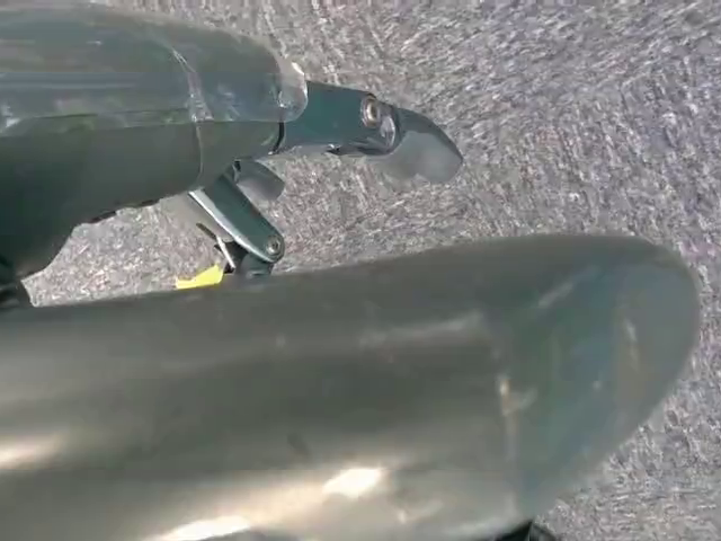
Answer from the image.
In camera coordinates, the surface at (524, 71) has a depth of 492 mm.
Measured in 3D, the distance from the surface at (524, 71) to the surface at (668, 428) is 407 mm.
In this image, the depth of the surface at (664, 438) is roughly 517 mm.
